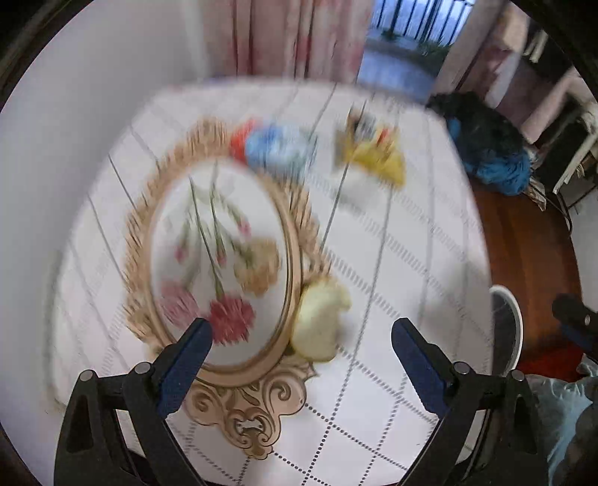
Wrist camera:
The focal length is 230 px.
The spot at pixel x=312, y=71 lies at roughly 704 millimeters from the camera.
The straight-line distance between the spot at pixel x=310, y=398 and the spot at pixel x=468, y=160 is 1076 millimeters.
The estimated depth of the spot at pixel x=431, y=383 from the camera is 65 millimeters.
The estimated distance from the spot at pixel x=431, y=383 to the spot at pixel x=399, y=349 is 31 millimeters.
